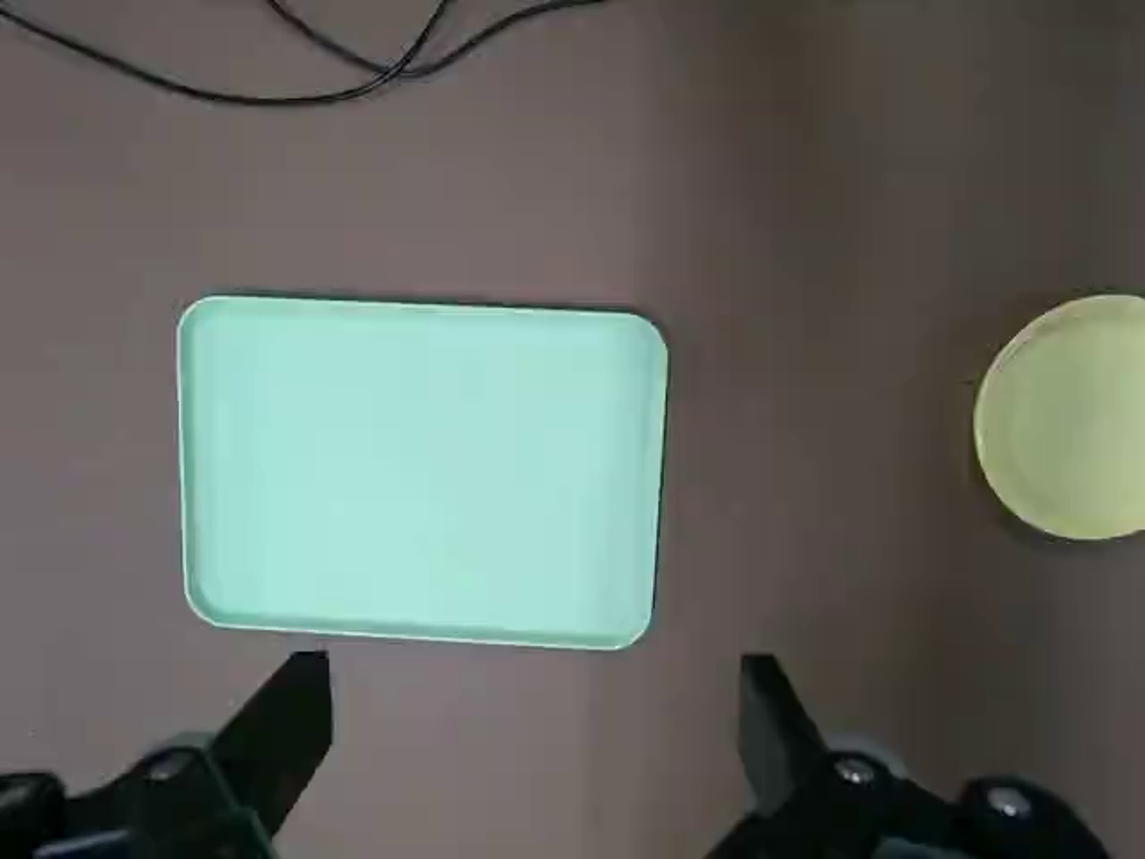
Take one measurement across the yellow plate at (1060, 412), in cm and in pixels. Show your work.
Real span ≈ 17.6 cm
Edges: (1059, 306), (1059, 535)
Span in the image = 535 − 306 = 229 px
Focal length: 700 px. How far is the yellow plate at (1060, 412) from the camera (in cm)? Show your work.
Distance from the camera = focal length × real span / span in the image = 700 × 17.6 / 229 = 53.8 cm
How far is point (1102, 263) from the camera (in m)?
0.52
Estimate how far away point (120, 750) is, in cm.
59.8
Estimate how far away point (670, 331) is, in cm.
54.0
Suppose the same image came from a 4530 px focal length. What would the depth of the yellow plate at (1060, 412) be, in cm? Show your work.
Distance from the camera = focal length × real span / span in the image = 4530 × 17.6 / 229 = 348.2 cm
